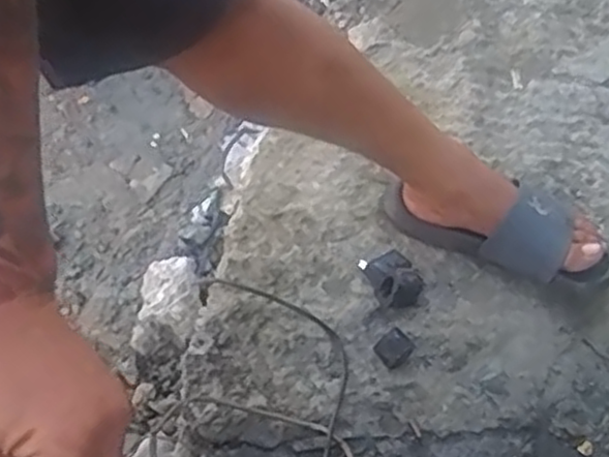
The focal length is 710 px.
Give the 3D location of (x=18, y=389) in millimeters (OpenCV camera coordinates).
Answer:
(-128, 73, 336)

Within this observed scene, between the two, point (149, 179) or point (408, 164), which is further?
point (149, 179)

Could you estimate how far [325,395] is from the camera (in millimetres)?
730

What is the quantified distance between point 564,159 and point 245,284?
42.8 cm

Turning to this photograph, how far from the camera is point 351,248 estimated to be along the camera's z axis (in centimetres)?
80.8

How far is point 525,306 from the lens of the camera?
0.772 meters

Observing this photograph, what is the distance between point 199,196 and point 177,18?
52.5cm

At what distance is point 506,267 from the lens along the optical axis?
776mm

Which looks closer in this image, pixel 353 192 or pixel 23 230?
pixel 23 230

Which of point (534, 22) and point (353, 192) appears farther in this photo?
point (534, 22)

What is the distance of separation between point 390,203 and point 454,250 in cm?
9.3

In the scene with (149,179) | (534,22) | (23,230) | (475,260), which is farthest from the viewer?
(149,179)

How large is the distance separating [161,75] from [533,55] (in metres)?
0.575

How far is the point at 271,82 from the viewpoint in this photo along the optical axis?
63.0 centimetres

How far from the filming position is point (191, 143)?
109.8cm

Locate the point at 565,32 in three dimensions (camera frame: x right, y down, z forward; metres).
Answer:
(0.360, -0.271, 0.973)

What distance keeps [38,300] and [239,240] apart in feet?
1.481

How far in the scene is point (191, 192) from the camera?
3.431 ft

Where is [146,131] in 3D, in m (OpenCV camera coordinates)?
(-0.237, -0.145, 1.142)

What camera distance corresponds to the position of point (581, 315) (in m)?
0.774

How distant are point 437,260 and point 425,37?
346mm

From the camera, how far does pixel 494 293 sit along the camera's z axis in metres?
0.786

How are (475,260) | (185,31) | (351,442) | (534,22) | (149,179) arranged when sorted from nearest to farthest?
(185,31), (351,442), (475,260), (534,22), (149,179)
